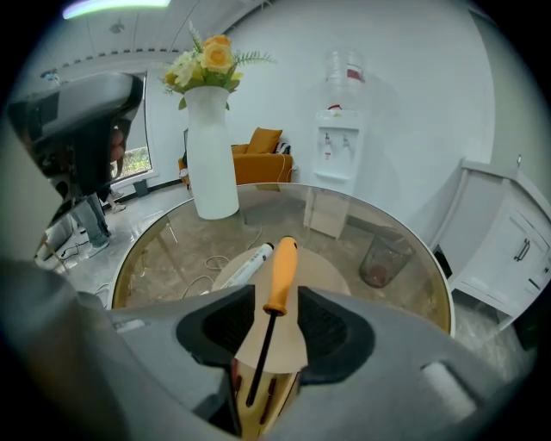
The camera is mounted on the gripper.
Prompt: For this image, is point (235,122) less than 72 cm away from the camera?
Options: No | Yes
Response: No

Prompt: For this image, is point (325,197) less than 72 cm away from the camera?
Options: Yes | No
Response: Yes

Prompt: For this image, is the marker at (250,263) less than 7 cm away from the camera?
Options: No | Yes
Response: No

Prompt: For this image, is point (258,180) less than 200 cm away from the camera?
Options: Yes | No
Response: Yes

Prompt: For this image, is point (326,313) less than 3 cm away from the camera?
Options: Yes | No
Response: No

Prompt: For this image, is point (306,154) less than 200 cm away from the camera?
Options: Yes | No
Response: Yes

